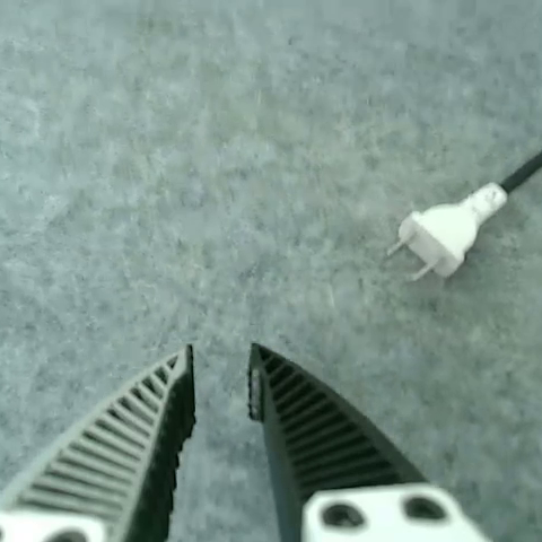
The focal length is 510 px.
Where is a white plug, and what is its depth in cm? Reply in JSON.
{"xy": [442, 232], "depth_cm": 17.5}
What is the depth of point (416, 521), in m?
0.074
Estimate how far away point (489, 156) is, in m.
0.206
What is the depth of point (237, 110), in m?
0.212
